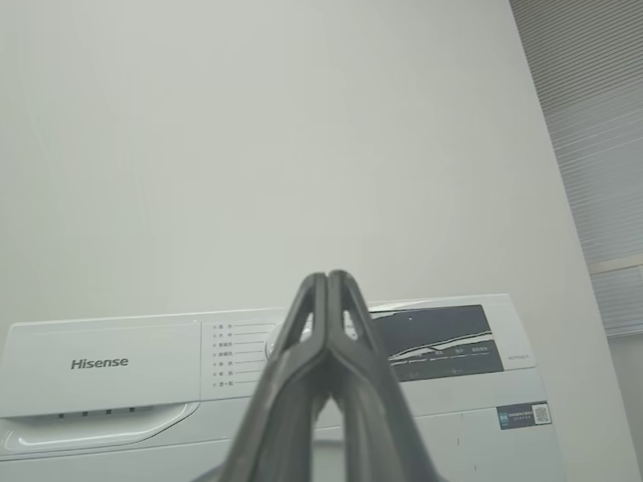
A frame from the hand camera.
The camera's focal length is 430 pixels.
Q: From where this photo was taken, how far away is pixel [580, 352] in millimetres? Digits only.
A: 1134
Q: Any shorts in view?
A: no
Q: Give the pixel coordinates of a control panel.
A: [436, 341]
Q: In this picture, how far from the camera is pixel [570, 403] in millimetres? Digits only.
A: 1097
